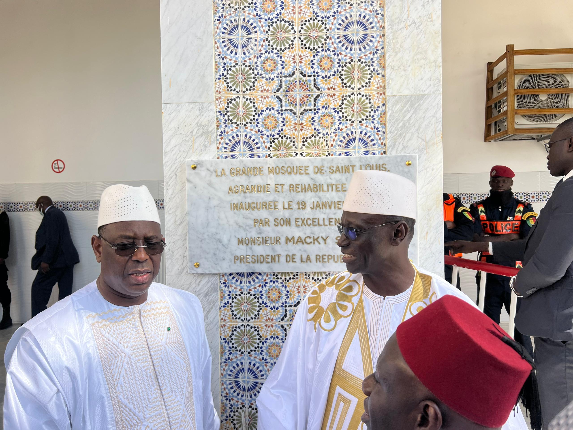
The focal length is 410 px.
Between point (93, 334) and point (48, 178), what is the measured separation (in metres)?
5.93

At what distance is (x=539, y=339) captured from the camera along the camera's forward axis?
254 centimetres

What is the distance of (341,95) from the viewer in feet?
8.63

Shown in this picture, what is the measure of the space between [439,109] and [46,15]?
21.9 ft

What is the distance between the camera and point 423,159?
2582mm

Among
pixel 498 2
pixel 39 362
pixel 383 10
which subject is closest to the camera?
pixel 39 362

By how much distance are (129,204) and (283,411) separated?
3.45 ft

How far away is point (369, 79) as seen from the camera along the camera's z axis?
2611mm

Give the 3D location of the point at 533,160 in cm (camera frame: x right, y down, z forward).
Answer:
(372, -82, 613)

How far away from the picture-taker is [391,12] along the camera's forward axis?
2.57 meters

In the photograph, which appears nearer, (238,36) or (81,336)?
(81,336)

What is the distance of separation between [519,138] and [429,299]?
545cm

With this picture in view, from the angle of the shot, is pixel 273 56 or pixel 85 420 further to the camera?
pixel 273 56

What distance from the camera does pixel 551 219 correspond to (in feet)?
7.86

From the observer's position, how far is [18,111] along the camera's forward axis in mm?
6574

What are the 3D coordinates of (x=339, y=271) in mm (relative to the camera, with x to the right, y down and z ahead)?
(345, 367, 2664)

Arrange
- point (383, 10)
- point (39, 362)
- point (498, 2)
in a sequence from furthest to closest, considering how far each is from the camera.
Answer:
point (498, 2)
point (383, 10)
point (39, 362)

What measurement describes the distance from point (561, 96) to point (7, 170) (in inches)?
331

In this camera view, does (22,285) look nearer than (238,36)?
No

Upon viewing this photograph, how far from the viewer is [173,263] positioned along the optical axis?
108 inches

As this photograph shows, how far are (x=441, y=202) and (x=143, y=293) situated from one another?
1829 millimetres

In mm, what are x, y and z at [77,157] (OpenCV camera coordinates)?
(-3329, -916, 6492)

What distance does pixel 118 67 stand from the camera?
640 centimetres
